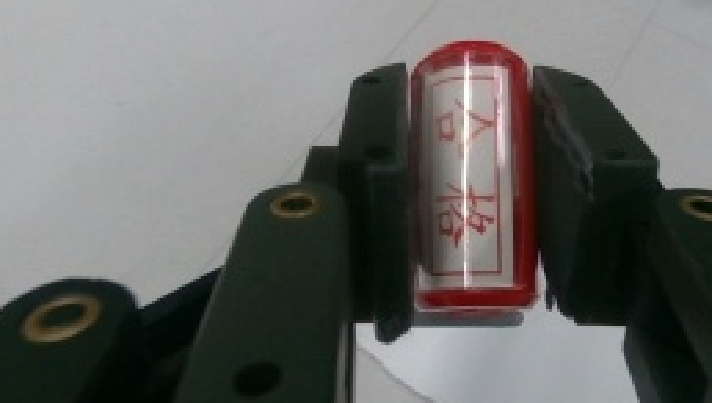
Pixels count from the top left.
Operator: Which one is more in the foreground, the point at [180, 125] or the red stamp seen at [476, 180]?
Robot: The red stamp seen at [476, 180] is closest.
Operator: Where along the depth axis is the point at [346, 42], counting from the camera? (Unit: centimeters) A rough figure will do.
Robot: 27 cm from the camera.
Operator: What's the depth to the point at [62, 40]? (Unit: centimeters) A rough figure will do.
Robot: 28 cm, roughly.
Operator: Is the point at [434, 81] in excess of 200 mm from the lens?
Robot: No.
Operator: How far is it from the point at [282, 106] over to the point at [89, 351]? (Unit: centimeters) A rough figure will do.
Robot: 20 cm
